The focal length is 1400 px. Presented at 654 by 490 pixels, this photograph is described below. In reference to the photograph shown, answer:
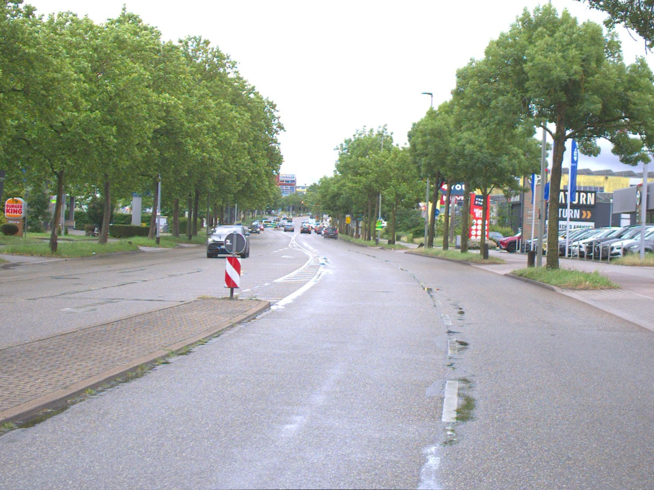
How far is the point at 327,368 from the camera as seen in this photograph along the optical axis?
15.2 metres

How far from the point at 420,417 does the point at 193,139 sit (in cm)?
6530

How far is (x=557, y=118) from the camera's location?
46050 millimetres

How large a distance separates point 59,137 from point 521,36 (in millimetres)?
25485

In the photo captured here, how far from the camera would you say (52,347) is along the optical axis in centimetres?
1548

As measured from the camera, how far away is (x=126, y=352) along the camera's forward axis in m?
15.6

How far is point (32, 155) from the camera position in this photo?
6037 centimetres

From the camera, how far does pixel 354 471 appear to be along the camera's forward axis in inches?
344

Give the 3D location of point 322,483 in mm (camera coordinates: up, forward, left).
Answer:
(-1418, 8388, 26)

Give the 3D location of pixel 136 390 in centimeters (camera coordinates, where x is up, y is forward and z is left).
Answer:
(-130, 1267, 172)

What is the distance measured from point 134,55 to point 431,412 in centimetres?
5235

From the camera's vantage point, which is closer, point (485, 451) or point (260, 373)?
point (485, 451)

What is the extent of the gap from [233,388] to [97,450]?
3.77 metres

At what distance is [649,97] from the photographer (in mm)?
40754

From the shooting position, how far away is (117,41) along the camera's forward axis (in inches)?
2408

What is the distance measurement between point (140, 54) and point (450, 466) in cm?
5638

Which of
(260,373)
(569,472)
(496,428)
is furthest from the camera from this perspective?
(260,373)

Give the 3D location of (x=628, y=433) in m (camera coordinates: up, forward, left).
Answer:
(-1.42, 10.69, -2.29)

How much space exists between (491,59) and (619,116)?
4.49 m

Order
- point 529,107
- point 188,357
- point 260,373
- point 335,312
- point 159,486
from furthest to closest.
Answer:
point 529,107 > point 335,312 > point 188,357 > point 260,373 > point 159,486

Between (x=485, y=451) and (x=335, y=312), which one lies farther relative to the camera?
(x=335, y=312)

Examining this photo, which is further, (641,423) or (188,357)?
(188,357)

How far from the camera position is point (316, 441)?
9.96m
